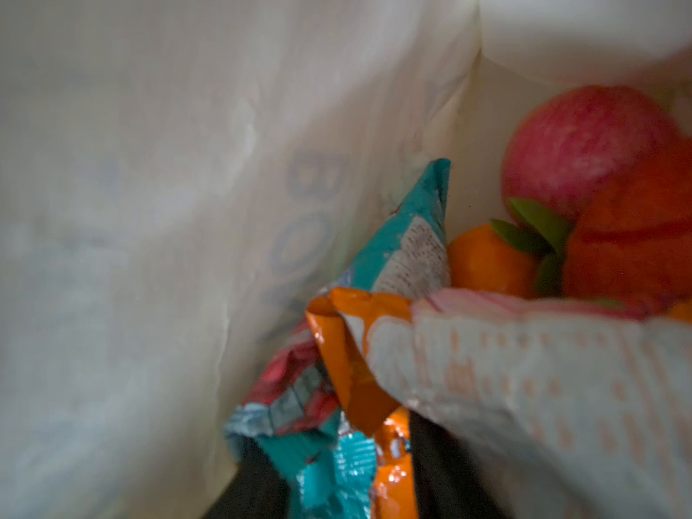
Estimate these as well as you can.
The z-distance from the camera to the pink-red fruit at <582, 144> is 9 cm.
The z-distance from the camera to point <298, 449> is 7 cm.
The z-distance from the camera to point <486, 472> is 6 cm.
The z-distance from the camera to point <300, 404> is 7 cm.
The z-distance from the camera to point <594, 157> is 9 cm.
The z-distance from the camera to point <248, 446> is 7 cm.
